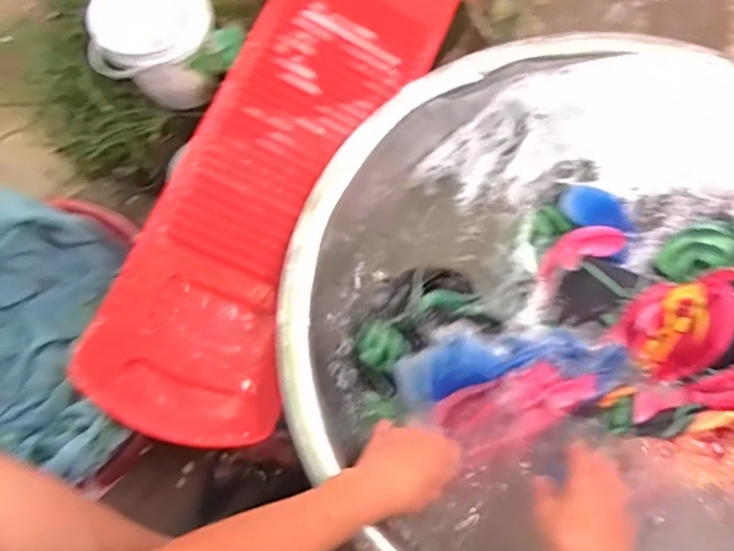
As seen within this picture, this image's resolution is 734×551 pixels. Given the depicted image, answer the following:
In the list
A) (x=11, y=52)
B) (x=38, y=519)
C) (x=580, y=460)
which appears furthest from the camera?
(x=11, y=52)

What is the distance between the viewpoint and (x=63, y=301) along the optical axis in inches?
29.40

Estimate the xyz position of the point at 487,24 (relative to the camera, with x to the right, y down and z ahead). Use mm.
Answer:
(167, -346, 804)

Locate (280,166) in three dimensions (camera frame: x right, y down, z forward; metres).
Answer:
(-0.091, -0.119, 0.669)

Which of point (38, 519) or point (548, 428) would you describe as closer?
point (38, 519)

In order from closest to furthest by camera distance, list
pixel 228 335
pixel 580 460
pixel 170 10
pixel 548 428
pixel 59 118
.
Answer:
pixel 580 460
pixel 548 428
pixel 228 335
pixel 170 10
pixel 59 118

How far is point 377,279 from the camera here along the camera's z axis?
66.5cm

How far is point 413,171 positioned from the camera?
0.71m

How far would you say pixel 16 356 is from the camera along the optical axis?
703mm

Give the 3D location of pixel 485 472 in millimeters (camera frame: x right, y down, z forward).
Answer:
(119, 195, 585)

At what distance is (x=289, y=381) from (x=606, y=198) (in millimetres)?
380

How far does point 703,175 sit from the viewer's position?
0.60 meters

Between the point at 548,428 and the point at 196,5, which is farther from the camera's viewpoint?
the point at 196,5

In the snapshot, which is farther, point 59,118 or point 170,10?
point 59,118

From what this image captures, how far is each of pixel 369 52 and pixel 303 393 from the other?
413 millimetres

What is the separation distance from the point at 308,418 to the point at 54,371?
0.30 meters

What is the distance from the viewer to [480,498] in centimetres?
57.5

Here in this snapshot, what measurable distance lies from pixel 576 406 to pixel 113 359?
45.4 centimetres

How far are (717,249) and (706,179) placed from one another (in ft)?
0.27

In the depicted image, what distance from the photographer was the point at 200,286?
2.135ft

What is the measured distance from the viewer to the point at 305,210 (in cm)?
64.2

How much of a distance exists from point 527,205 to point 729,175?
214 millimetres

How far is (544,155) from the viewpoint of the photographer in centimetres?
65.8
